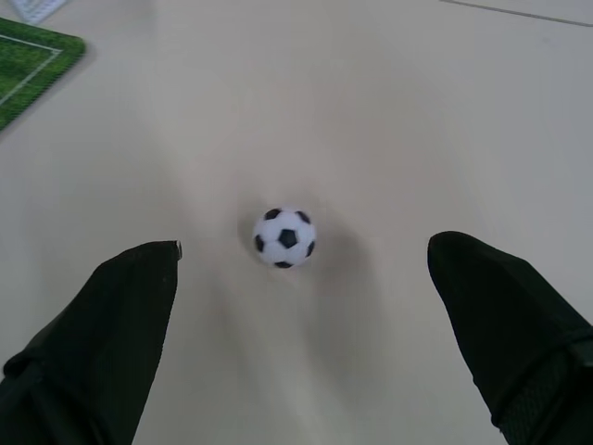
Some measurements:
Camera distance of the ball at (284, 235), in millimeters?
The camera is 119 mm from the ball at (284, 235).

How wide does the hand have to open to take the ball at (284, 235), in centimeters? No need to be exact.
2 cm

